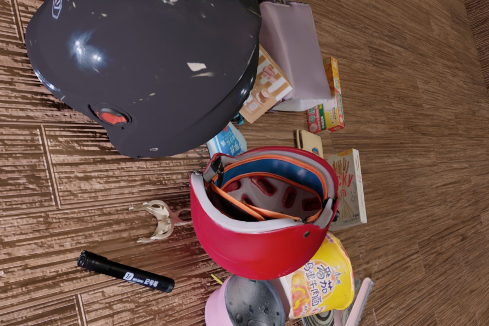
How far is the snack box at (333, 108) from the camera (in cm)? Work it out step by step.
Opposite edges: (324, 58), (333, 131)
True size: about 15.6 cm
Size in the image = sqrt((333 - 324)^2 + (131 - 58)^2) = 74 px
Focal length: about 500 px
Distance from the camera = focal length * true size / size in the image = 500 * 15.6 / 74 = 105.4 cm
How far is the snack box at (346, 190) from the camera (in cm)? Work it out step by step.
Opposite edges: (340, 152), (348, 227)
True size: about 15.6 cm
Size in the image = sqrt((348 - 340)^2 + (227 - 152)^2) = 75 px
Distance from the camera = focal length * true size / size in the image = 500 * 15.6 / 75 = 104.0 cm
